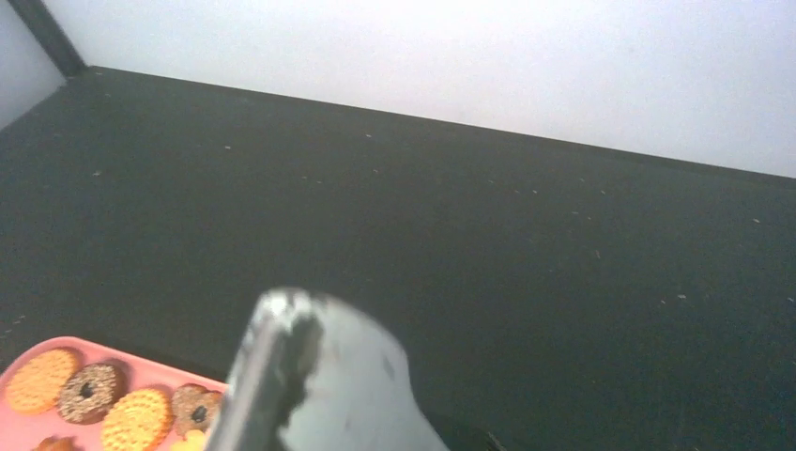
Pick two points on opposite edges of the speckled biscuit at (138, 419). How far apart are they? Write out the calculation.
True size ≈ 5.0 cm
Edges: (104, 419), (172, 419)
Apparent size = 172 − 104 = 68 px
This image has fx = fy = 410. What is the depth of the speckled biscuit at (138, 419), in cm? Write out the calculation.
Depth = focal length × true size / apparent size = 410 × 5.0 / 68 = 30.1 cm
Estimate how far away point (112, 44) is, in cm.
62.3
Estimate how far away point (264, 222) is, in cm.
42.3
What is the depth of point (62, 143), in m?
0.519
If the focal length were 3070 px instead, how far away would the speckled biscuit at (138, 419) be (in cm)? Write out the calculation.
Depth = focal length × true size / apparent size = 3070 × 5.0 / 68 = 225.7 cm
